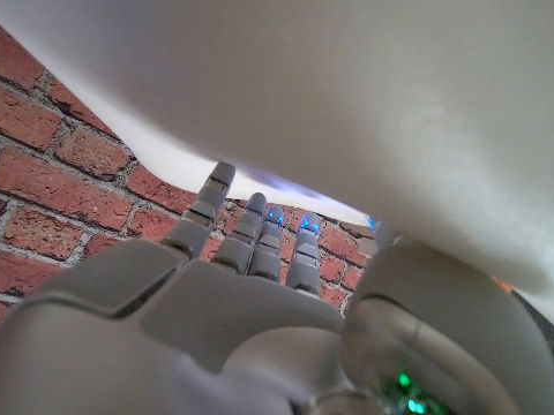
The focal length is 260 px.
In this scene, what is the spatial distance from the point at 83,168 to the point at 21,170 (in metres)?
0.07

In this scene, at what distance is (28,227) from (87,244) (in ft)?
0.25

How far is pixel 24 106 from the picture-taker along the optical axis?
1.303ft

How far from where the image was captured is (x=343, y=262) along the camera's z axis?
2.318 feet

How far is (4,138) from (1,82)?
72mm

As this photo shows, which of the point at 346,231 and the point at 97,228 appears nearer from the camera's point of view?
the point at 97,228

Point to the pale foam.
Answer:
(375, 105)

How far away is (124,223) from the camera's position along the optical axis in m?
0.46

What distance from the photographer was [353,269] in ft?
2.38

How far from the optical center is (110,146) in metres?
0.45

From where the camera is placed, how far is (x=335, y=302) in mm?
708

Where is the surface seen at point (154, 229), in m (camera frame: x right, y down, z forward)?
(-0.227, 0.040, 0.485)

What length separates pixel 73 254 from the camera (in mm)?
438

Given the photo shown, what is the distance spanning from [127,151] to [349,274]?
59.7 centimetres

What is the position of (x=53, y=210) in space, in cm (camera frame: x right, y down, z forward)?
(-35.2, 0.5, 42.1)

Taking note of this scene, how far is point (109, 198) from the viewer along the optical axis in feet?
1.48
